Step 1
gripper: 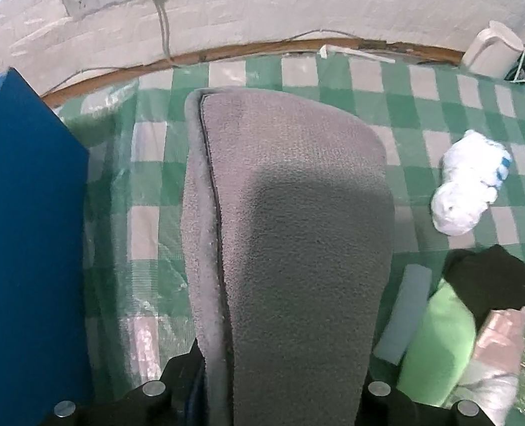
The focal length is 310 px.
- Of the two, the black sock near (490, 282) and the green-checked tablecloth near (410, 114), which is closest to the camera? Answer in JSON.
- {"value": "black sock"}
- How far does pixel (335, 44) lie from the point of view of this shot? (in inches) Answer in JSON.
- {"value_in": 30.5}
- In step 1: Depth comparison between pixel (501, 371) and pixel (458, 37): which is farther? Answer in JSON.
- {"value": "pixel (458, 37)"}
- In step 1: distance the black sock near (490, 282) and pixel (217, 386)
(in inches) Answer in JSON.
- {"value_in": 7.0}
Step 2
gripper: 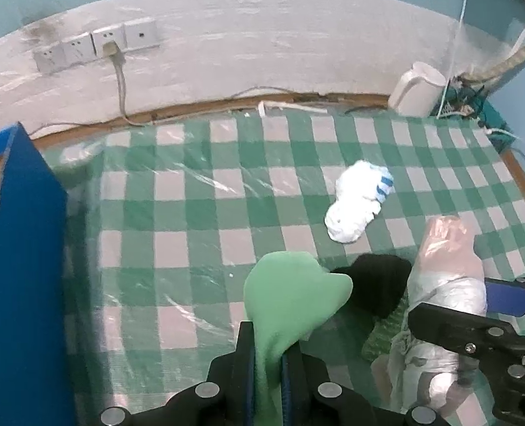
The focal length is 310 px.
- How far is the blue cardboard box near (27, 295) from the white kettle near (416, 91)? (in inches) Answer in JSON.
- {"value_in": 38.8}
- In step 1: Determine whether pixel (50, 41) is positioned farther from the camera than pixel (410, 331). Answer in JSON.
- {"value": true}
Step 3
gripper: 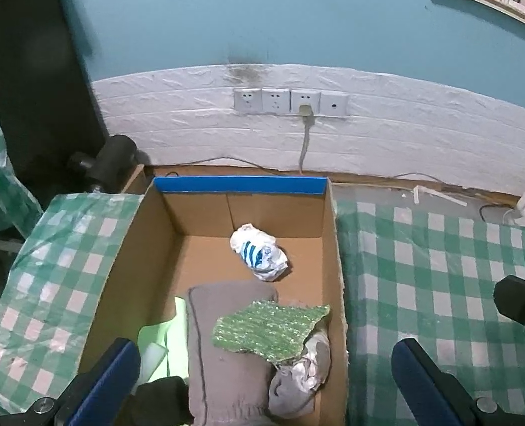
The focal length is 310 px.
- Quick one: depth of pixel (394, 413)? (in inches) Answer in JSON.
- {"value_in": 10.0}
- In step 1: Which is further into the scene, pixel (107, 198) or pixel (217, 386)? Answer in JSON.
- {"value": "pixel (107, 198)"}
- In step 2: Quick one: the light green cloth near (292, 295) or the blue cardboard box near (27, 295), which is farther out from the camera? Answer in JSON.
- {"value": "blue cardboard box"}
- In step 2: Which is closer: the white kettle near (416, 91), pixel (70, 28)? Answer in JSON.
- {"value": "pixel (70, 28)"}
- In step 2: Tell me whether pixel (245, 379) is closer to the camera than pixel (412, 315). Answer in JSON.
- {"value": true}
